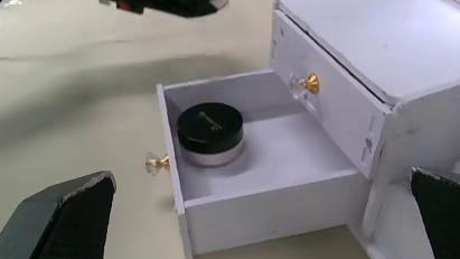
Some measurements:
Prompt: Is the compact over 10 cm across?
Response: no

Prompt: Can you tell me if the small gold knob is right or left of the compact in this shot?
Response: right

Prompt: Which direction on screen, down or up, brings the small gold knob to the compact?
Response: down

